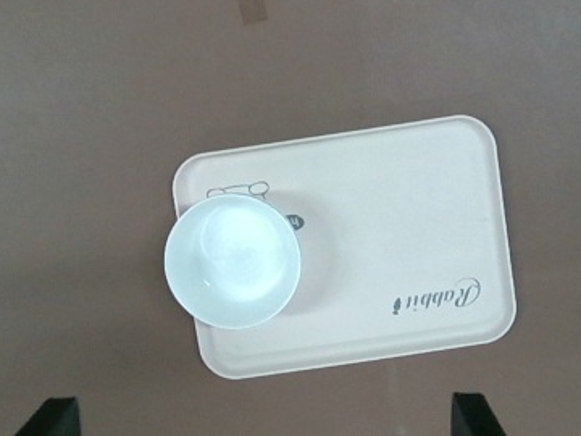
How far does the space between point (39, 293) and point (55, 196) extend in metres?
0.097

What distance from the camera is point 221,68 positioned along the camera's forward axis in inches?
22.87

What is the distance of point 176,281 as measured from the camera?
0.559 metres

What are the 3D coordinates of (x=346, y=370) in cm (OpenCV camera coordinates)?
(5.5, 14.8, 62.2)

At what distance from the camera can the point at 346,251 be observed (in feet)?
1.978

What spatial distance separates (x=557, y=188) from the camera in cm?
58.6

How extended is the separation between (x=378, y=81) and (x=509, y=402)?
0.338m

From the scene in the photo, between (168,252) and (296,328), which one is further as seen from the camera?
(296,328)

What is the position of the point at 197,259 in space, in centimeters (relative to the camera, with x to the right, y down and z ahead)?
(-8.6, 3.7, 58.8)

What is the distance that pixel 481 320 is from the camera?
607 mm

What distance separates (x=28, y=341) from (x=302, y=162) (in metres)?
0.322

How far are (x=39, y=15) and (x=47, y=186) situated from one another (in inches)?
6.37

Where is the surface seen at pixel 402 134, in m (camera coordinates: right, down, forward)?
(0.106, -0.079, 0.583)

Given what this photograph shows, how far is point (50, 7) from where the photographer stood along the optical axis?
1.897ft

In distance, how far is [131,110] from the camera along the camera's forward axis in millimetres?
591

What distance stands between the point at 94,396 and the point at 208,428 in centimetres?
11.7

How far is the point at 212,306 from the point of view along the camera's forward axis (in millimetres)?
576

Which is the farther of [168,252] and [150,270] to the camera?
[150,270]

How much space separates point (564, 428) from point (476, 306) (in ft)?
0.502

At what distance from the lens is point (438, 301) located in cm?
60.6
